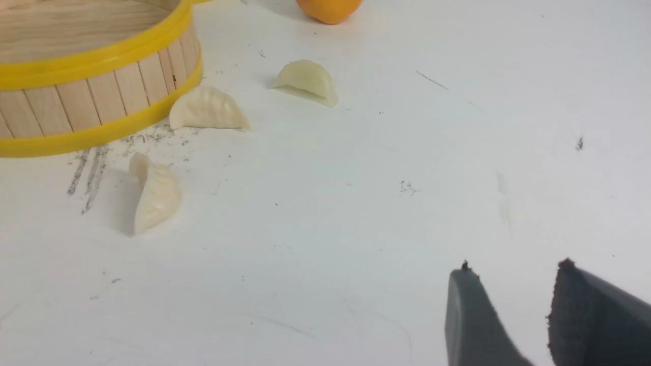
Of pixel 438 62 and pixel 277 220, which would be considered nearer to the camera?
pixel 277 220

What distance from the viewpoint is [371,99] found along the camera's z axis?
1.321 ft

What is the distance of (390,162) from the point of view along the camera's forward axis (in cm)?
34.0

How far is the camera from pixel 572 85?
17.10 inches

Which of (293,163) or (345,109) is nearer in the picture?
(293,163)

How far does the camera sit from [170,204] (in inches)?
11.31

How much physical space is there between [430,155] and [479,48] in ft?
0.65

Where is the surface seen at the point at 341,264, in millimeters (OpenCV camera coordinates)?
(3, 43, 269)

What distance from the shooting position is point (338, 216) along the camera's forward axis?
29.7cm

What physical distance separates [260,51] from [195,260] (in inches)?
10.31

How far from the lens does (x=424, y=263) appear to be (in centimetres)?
27.2

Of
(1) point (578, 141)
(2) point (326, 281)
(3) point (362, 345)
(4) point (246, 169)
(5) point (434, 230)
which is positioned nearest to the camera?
(3) point (362, 345)

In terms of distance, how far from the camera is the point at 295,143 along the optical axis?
35.2 cm

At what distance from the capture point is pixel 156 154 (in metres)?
0.34

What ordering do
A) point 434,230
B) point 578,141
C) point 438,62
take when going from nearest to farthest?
point 434,230 → point 578,141 → point 438,62

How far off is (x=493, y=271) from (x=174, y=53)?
0.28 meters

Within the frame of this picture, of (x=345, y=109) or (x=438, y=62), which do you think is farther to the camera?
(x=438, y=62)

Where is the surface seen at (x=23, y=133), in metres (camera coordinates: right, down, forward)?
(-0.213, -0.040, 0.315)

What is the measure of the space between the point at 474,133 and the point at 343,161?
0.372ft

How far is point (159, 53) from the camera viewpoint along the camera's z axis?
0.34 metres

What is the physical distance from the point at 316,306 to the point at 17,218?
195 millimetres

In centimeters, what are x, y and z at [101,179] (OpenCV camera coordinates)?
(-15.8, -0.9, 31.5)

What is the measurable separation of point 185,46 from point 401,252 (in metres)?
0.24
